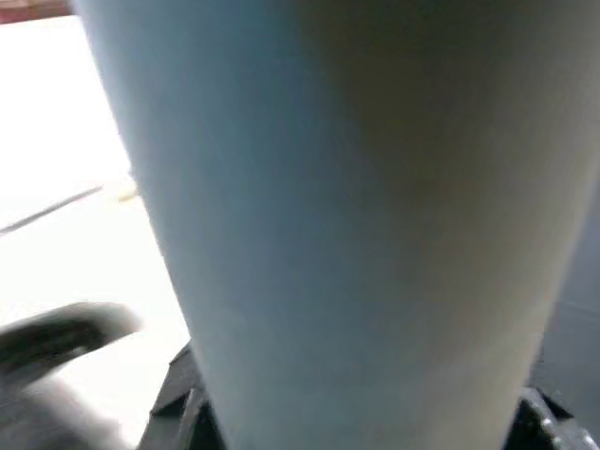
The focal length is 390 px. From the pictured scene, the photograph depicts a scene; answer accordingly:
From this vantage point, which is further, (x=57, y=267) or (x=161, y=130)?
(x=57, y=267)

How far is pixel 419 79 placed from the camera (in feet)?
0.147

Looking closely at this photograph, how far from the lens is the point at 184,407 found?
2.68 inches

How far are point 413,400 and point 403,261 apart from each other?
0.078 ft

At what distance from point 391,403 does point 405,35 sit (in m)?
0.053

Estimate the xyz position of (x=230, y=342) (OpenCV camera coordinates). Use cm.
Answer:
(-1.1, 1.9, 6.2)

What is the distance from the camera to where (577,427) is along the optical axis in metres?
0.062

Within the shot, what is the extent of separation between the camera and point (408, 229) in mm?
51

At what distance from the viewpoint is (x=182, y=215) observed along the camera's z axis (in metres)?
0.056

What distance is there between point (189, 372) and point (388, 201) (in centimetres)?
5.1

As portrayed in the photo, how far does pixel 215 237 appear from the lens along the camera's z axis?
0.177ft

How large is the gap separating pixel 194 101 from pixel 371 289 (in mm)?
34

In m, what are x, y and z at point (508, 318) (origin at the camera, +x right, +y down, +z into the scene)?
(0.030, 0.014, 0.056)

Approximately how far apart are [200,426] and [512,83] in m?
0.071

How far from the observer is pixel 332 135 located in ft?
0.157

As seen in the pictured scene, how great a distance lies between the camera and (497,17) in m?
0.045

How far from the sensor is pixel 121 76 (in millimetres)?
53

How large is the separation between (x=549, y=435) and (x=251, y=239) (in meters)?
0.058

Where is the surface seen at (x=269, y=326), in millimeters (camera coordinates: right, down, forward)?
(-5, 15, 56)

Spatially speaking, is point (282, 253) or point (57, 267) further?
point (57, 267)
